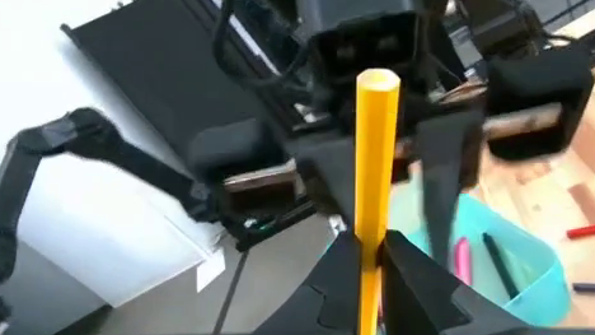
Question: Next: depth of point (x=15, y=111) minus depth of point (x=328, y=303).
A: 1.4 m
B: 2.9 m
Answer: B

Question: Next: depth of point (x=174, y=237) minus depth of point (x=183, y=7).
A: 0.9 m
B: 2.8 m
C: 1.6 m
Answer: B

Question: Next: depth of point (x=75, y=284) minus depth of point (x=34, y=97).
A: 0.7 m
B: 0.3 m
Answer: A

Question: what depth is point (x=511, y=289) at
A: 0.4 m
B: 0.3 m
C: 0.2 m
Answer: A

